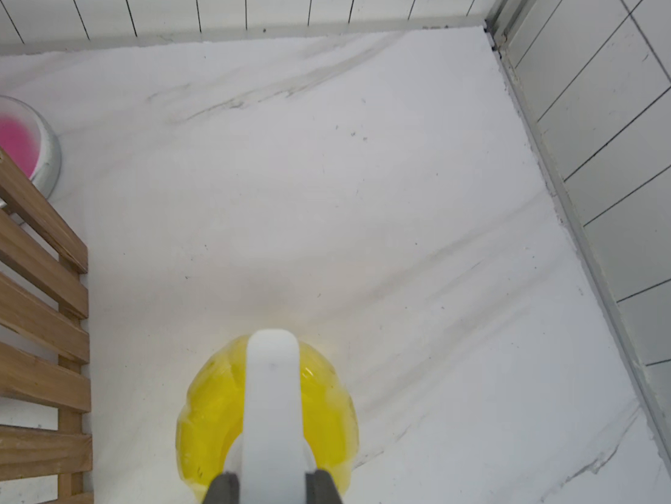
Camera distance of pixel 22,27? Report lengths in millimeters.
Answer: 427 mm
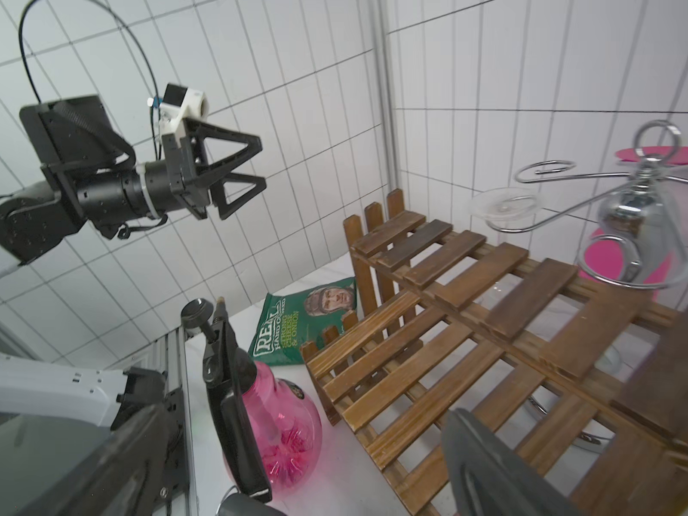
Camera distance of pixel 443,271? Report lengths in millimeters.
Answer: 308 mm
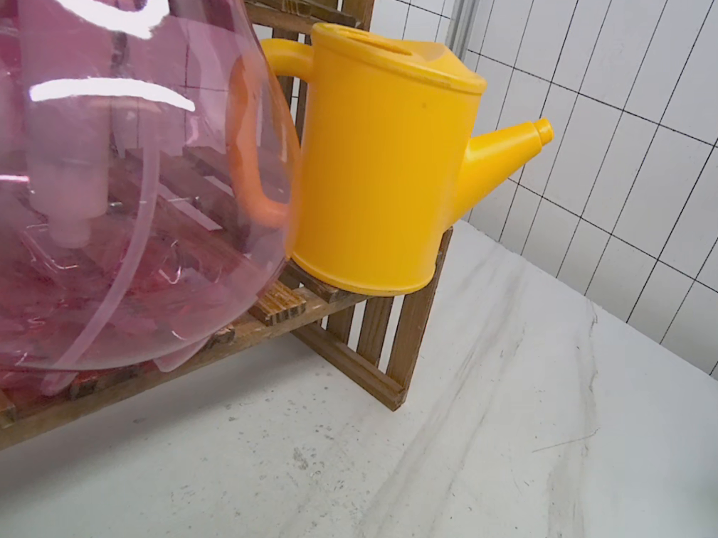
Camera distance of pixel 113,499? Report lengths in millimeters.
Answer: 303 mm
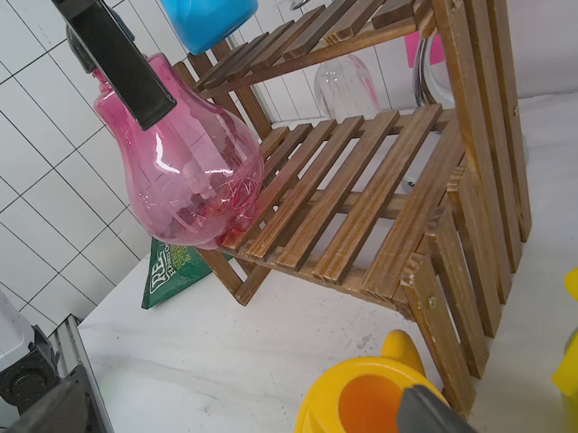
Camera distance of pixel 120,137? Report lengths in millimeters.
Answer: 275 mm
